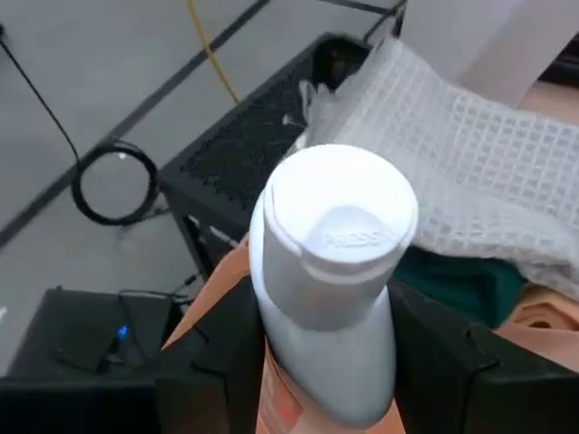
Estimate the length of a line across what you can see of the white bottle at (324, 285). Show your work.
True span ≈ 5.2 cm
Endpoints: (310, 396), (344, 146)
Span in the image = √((344 − 310)² + (396 − 146)²) = 252 px
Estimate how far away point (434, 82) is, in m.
0.23
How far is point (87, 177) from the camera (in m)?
1.38
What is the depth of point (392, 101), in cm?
21.8
